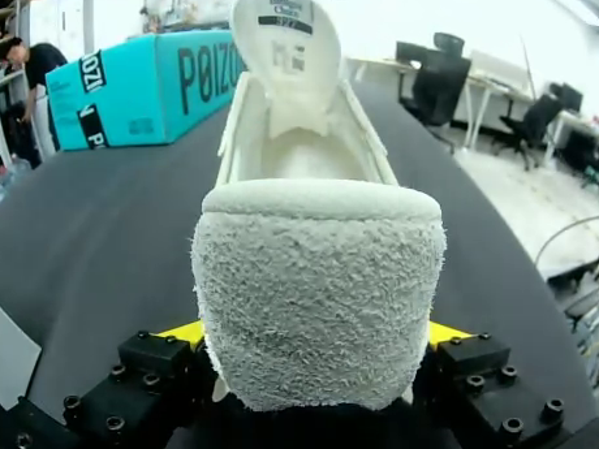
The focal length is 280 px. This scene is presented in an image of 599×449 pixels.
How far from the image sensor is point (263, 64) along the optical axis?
0.13 meters

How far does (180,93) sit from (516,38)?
401.8 centimetres

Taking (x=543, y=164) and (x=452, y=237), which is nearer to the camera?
(x=452, y=237)

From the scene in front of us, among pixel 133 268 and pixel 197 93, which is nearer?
pixel 133 268

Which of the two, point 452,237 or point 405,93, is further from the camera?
point 405,93

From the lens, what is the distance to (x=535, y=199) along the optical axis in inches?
67.16

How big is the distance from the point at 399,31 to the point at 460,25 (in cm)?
81.8

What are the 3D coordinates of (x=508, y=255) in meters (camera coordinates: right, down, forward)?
(0.179, 0.029, 0.187)

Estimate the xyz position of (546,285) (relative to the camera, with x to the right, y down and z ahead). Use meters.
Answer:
(0.204, 0.054, 0.156)

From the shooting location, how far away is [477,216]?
23.1 cm

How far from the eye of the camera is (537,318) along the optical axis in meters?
0.14

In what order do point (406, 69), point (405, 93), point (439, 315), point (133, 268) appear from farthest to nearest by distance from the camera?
1. point (405, 93)
2. point (406, 69)
3. point (133, 268)
4. point (439, 315)

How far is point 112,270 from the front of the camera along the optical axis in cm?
16.8

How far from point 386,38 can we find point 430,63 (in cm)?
103.6

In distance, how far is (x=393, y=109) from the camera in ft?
1.73

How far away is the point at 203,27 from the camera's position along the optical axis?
6.993ft

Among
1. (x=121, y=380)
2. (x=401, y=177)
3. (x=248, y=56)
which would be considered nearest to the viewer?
(x=121, y=380)

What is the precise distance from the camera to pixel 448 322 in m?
0.14

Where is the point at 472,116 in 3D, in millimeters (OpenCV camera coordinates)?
(1963, -1240, 2528)

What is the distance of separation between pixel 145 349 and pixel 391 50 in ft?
10.69

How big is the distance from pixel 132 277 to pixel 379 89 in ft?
2.61

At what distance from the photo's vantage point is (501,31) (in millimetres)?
2064
